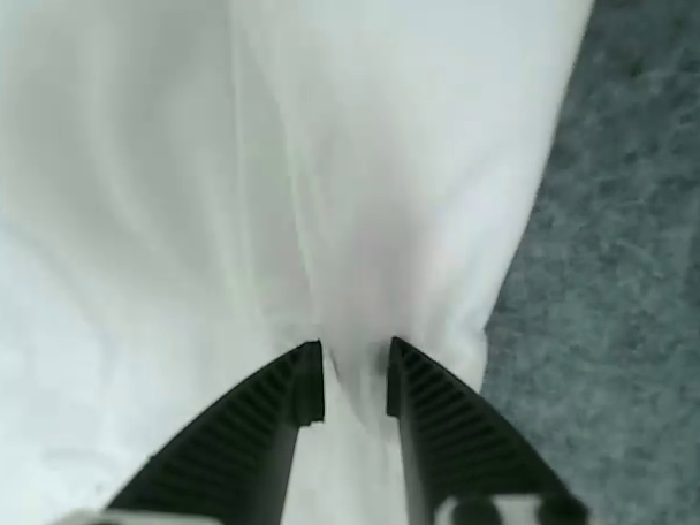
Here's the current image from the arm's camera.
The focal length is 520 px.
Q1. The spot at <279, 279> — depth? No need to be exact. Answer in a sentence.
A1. The camera sees the spot at <279, 279> at a depth of 5 inches.

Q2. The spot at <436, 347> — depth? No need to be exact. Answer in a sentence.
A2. The camera sees the spot at <436, 347> at a depth of 5 inches.

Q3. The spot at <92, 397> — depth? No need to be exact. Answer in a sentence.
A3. The camera sees the spot at <92, 397> at a depth of 6 inches.

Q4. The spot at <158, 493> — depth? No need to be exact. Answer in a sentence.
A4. The camera sees the spot at <158, 493> at a depth of 3 inches.

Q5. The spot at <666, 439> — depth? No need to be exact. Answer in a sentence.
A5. The camera sees the spot at <666, 439> at a depth of 6 inches.

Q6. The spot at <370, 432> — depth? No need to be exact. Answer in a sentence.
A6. The camera sees the spot at <370, 432> at a depth of 6 inches.

